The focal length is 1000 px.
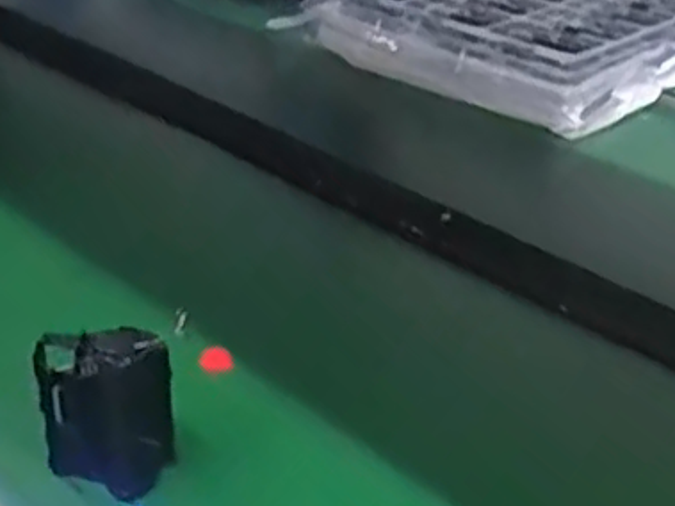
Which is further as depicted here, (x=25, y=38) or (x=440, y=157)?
(x=25, y=38)

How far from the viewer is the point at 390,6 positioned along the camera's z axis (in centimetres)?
93.0

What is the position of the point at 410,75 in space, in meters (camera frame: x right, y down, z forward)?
(0.064, -0.156, 0.883)

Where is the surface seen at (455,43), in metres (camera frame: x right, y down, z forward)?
(0.103, -0.182, 0.876)

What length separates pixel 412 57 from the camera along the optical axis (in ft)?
2.91

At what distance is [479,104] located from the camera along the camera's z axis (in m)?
0.83

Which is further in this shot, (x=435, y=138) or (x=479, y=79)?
(x=435, y=138)

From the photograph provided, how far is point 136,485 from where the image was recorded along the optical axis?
1.495 feet

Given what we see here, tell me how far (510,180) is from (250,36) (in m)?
0.44

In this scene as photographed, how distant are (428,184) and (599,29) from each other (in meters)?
0.21

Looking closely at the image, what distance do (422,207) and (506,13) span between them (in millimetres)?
325

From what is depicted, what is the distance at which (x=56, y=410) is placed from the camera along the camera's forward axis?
17.32 inches

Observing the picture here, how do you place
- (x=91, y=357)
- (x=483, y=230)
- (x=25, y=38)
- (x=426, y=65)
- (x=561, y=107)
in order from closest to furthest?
(x=91, y=357) < (x=483, y=230) < (x=561, y=107) < (x=426, y=65) < (x=25, y=38)

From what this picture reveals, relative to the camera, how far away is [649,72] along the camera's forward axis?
2.811ft

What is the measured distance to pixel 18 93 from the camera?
1.08 m

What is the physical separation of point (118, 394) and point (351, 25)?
1.897 feet

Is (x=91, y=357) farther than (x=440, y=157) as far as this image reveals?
No

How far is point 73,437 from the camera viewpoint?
1.454ft

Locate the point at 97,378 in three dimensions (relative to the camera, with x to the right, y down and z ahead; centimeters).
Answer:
(-10.6, 5.5, 44.0)

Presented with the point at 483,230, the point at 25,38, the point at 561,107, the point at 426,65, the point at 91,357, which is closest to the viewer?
the point at 91,357

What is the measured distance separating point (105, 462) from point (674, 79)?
0.63 metres

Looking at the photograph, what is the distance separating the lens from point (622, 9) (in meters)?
0.94

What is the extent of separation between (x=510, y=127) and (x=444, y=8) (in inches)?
5.92
